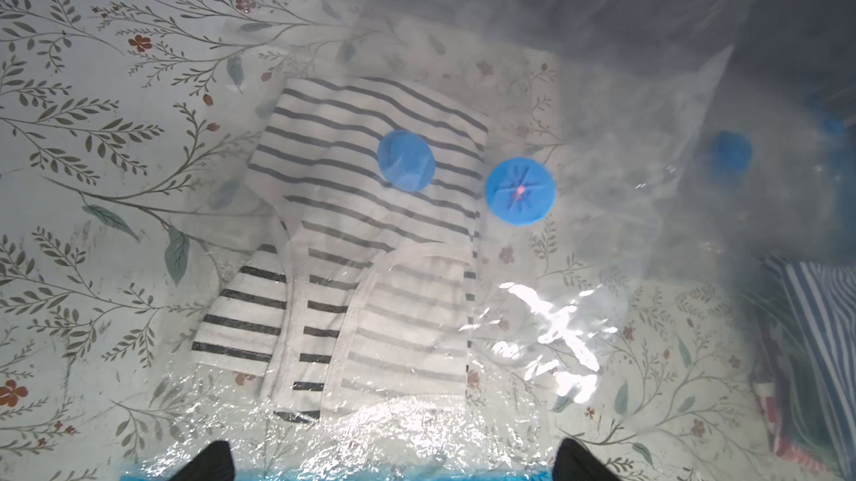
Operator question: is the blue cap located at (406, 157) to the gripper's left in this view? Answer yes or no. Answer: No.
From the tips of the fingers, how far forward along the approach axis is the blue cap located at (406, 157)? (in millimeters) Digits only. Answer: 244
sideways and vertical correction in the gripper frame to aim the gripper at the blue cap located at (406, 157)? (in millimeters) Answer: 14 to the right and 40 up
